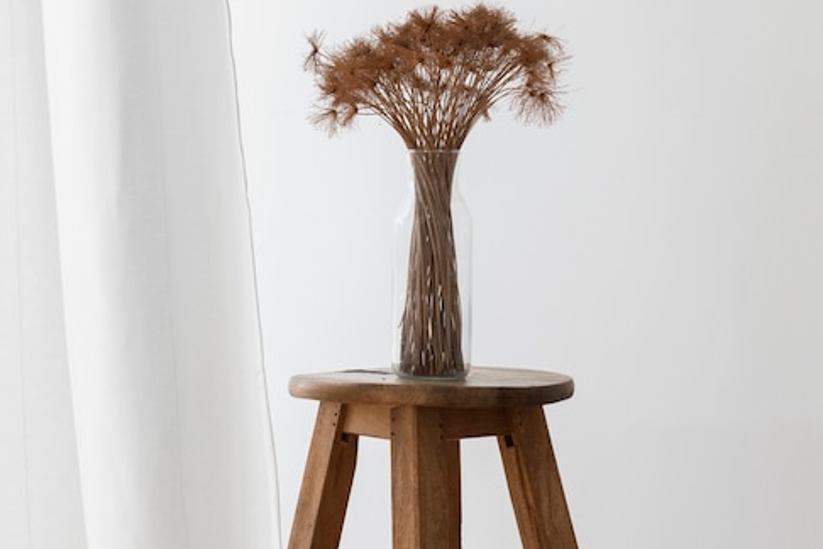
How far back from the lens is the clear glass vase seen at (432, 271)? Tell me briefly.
Close to 1.86 m.
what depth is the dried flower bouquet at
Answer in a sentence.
Its depth is about 1.88 m.
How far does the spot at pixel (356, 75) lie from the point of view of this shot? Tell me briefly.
Looks like 1.86 m.
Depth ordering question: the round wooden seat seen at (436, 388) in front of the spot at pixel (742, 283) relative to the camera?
Yep.
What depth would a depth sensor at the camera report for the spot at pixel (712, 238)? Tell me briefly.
About 2.11 m.
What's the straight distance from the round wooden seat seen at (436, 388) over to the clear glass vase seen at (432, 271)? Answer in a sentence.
They're about 0.17 m apart.
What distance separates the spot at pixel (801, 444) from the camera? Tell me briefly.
Depth: 2.04 m.
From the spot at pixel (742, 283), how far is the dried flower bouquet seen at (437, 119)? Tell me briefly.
Just about 0.48 m.
